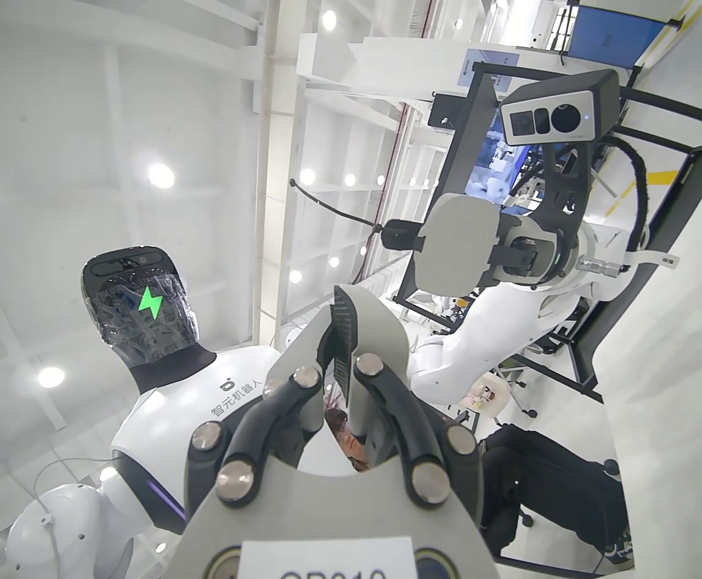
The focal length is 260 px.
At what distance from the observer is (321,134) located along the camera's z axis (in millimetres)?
3272

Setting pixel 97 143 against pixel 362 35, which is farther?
pixel 362 35

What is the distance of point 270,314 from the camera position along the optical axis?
3.557 m

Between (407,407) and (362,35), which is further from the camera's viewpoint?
(362,35)

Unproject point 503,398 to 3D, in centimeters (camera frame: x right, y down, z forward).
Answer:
(106.8, 73.5, 168.1)

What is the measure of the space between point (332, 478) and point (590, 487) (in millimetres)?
1033

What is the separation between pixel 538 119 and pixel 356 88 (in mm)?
3348

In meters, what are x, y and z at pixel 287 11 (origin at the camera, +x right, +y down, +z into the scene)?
(-0.462, -2.409, 2.102)

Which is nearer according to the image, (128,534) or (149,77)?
(128,534)

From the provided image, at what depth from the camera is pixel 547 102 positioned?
14.9cm

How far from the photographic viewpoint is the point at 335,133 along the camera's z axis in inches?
136.45

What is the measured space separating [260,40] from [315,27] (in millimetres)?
539

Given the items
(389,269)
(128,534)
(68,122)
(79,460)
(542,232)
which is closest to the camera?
(542,232)

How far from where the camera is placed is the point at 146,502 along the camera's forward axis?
0.310 m

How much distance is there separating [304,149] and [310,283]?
202.1cm

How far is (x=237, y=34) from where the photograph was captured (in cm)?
220.3

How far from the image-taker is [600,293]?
24.3 cm

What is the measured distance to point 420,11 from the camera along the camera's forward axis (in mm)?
3208

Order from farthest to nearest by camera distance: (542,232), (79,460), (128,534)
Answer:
(79,460), (128,534), (542,232)

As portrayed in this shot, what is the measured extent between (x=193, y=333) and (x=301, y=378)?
0.505 meters

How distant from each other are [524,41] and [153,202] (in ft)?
17.140

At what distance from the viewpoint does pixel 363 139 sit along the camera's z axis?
12.811 feet

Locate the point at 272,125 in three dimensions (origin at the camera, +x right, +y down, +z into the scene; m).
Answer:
(-0.686, -1.609, 2.565)
